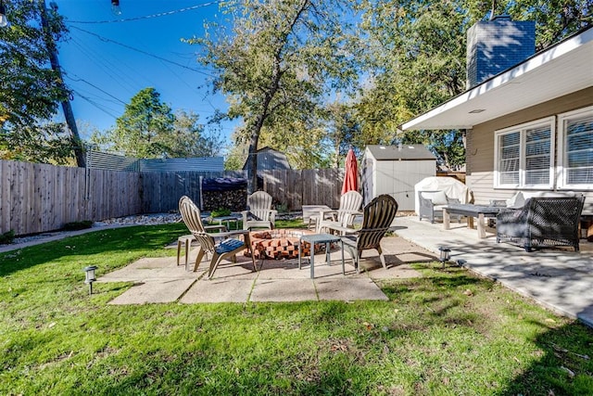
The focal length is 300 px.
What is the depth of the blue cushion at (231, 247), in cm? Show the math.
Edge pixels: (215, 250), (242, 240)
Real span: about 36.7 cm
Span in pixels = sqrt((242 - 215)^2 + (250 - 240)^2) = 29 px
Distance = focal length * real span / span in pixels = 300 * 36.7 / 29 = 379.7 cm
